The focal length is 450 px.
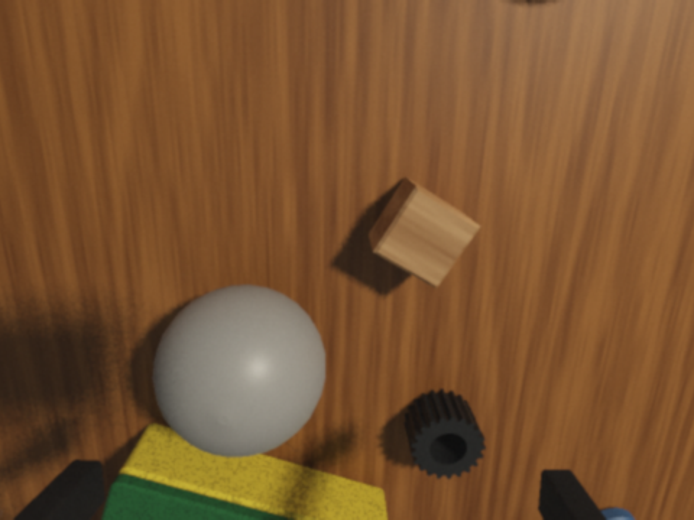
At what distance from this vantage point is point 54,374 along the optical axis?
0.615 feet

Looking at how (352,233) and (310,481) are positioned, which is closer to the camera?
(352,233)

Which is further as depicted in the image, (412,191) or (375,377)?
(375,377)

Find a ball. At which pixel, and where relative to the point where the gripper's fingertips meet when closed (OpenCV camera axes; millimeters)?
[239,370], offset (-23, -25, 15)

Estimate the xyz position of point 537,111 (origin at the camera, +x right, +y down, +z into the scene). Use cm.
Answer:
(6.7, -5.2, 16.0)

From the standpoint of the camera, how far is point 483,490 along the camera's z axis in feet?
0.690

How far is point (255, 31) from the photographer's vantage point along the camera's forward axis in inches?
5.93

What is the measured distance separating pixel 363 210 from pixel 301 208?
23mm

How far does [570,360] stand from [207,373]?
0.484ft

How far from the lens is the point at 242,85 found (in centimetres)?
15.6

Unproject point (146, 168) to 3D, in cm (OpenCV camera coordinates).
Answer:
(-7.2, -3.3, 16.3)

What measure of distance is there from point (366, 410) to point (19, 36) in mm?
186

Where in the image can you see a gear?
[438, 421]

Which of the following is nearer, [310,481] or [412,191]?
[412,191]

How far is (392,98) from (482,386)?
0.123m

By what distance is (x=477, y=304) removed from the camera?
0.182 m

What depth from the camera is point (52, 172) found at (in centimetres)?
16.3

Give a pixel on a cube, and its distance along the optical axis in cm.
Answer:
(421, 233), 14.6 cm

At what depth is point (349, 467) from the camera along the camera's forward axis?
0.672 feet

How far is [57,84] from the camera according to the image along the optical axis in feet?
0.506
